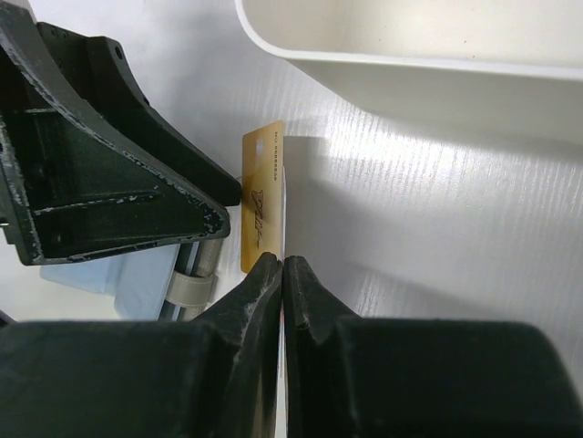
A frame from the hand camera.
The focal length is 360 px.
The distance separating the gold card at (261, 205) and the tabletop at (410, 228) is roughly 7.6 centimetres.
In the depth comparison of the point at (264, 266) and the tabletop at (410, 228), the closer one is the point at (264, 266).
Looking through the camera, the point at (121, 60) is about 20.8 centimetres away.
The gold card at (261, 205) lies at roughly 18.8 centimetres from the camera.
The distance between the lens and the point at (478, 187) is 16.2 centimetres.
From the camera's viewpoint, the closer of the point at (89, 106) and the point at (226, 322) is the point at (226, 322).
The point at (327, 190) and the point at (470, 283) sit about 8.4 centimetres from each other.
